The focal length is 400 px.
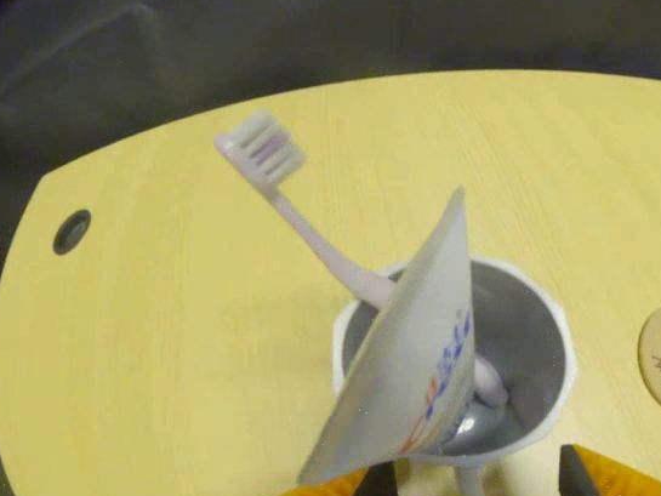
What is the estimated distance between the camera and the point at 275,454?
19.8cm

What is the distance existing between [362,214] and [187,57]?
0.422m

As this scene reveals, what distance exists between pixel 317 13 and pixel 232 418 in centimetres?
50.9

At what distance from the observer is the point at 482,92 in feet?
1.238

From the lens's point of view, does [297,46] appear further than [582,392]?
Yes

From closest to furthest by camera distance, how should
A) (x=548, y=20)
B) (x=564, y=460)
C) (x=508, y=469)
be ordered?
(x=564, y=460) → (x=508, y=469) → (x=548, y=20)

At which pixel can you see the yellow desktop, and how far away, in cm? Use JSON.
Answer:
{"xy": [175, 357], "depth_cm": 25.3}

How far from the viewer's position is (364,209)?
29.7 centimetres

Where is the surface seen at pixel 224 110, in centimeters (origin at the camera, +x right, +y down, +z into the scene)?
(-14.2, -18.7, 44.3)

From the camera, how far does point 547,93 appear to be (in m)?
0.364

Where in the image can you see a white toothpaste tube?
(411, 357)

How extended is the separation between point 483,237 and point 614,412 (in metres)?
0.163

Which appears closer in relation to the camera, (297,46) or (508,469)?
(508,469)

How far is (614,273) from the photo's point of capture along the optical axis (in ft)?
0.710

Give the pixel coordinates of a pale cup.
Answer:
(537, 369)

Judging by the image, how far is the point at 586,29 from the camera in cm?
39.2

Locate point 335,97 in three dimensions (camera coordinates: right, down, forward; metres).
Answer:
(-0.007, -0.190, 0.411)

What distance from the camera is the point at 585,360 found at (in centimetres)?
18.8

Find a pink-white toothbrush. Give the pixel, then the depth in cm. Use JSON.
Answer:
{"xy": [345, 271], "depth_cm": 10.8}

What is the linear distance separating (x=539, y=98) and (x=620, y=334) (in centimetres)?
31.2

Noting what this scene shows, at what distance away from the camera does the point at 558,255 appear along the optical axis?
23.5 cm
